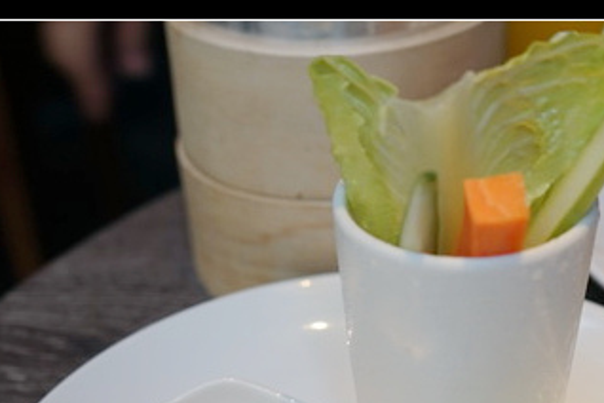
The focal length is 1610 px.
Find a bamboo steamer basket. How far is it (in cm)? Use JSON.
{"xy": [285, 135], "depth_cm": 58.4}
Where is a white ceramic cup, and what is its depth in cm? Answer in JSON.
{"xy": [458, 356], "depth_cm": 46.2}
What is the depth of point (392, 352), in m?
0.471
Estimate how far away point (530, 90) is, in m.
0.458
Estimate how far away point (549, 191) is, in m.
0.457
